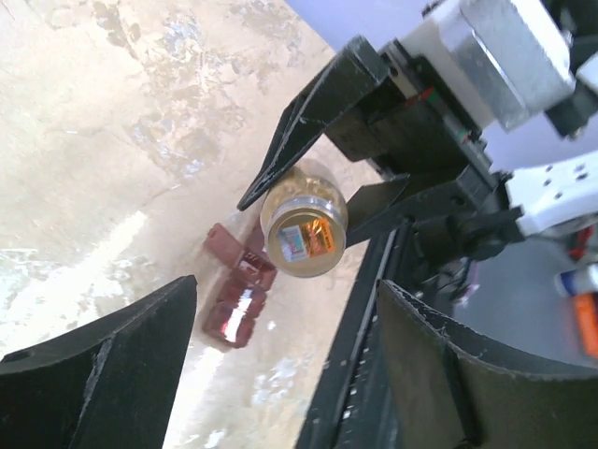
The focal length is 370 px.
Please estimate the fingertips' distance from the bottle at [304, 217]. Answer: About 40 mm from the bottle at [304, 217].
